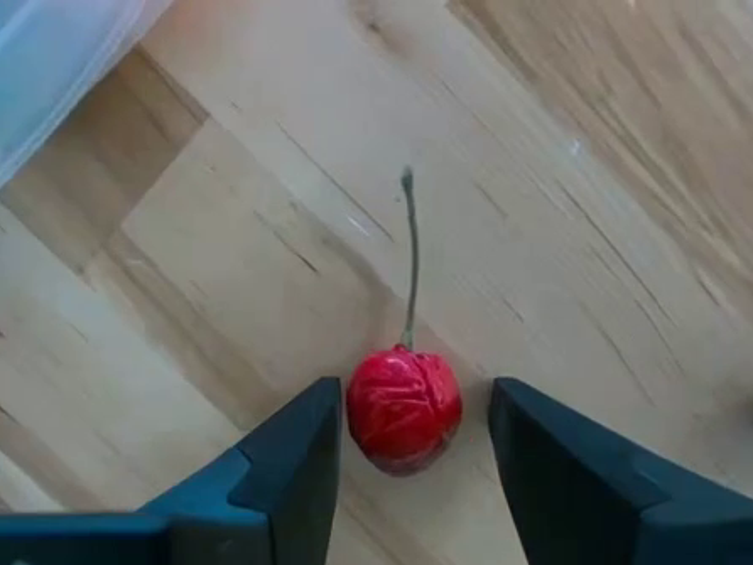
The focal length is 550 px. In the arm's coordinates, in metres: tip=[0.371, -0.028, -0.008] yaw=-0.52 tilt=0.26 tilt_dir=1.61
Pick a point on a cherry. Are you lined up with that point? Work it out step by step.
Cherry: pixel (402, 407)
Spot straight below the gripper: (420, 401)
Offset right in the picture ≈ -0.002 m
Offset up in the picture ≈ 0.003 m
Picture right, in the arm's axes = (cos(yaw), sin(yaw)) = (cos(-0.52), sin(-0.52)) = (0.868, -0.497)
Picture up, in the arm's axes = (-sin(yaw), cos(yaw)) = (0.497, 0.868)
Move = offset right × picture right + offset up × picture up = -0.002 × (0.868, -0.497) + 0.003 × (0.497, 0.868) = (0.000, 0.004) m
Goal = tip + move = (0.371, -0.028) + (0.000, 0.004) = (0.371, -0.024) m
Length of the move = √(0.000² + 0.004²) = 0.004 m
Lined up (within 0.02 m)? 0.004 < 0.02, so yes
